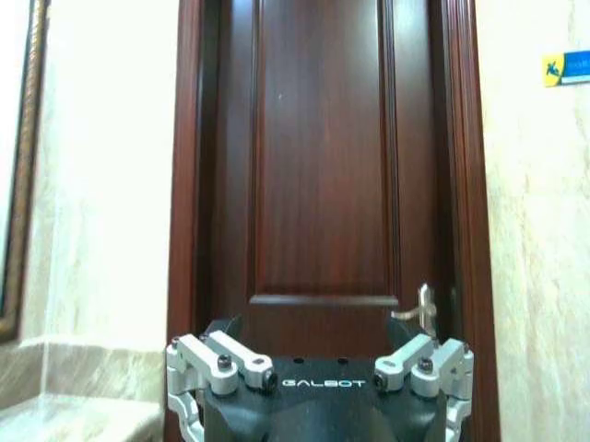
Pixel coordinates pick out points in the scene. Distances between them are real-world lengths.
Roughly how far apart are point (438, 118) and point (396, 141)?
11.9cm

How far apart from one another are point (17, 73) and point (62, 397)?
661mm

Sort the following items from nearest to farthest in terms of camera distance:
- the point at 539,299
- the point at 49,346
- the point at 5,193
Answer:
1. the point at 539,299
2. the point at 5,193
3. the point at 49,346

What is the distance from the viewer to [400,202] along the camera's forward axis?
840 millimetres

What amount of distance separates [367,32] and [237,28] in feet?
1.32

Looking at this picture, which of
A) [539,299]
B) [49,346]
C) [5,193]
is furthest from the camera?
[49,346]

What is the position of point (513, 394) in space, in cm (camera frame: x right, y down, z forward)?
(47.4, 28.5, 67.1)

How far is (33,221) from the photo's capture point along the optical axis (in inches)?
32.77

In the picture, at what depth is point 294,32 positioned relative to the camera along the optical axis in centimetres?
92.6

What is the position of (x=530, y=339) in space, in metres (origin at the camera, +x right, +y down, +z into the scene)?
(0.517, 0.193, 0.675)

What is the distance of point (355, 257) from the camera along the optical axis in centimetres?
84.7

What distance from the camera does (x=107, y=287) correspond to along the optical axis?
2.779 feet

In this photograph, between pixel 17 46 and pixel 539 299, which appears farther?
pixel 17 46

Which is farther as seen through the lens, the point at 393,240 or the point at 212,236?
the point at 212,236

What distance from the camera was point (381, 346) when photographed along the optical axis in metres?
0.81

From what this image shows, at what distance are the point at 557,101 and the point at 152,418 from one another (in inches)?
45.14

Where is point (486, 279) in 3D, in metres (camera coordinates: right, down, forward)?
(0.422, 0.093, 0.683)

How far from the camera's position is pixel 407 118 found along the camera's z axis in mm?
857

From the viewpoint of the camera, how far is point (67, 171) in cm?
90.2

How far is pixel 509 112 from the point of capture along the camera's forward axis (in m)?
0.73

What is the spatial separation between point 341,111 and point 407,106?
0.607 ft

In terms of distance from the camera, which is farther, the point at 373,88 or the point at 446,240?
the point at 373,88

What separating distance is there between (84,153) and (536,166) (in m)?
1.22
